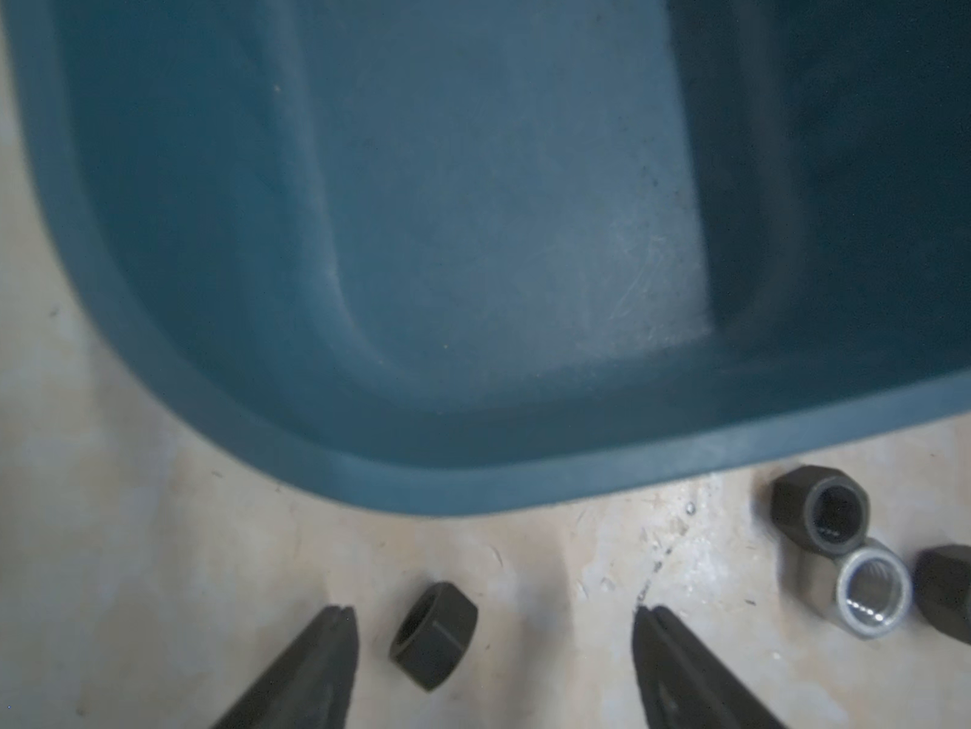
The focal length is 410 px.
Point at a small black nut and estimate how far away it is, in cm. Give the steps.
Position in the image: (818, 499)
Opposite edges: (812, 552), (827, 468)
Apparent size = sqrt((827 - 812)^2 + (552 - 468)^2) = 85 px
Actual size ≈ 2.3 cm
Distance = focal length * actual size / apparent size = 410 * 2.3 / 85 = 11.1 cm
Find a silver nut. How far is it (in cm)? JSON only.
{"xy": [859, 588], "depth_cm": 11.7}
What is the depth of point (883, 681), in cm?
12.1
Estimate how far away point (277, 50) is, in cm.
10.7
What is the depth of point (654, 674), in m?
0.081
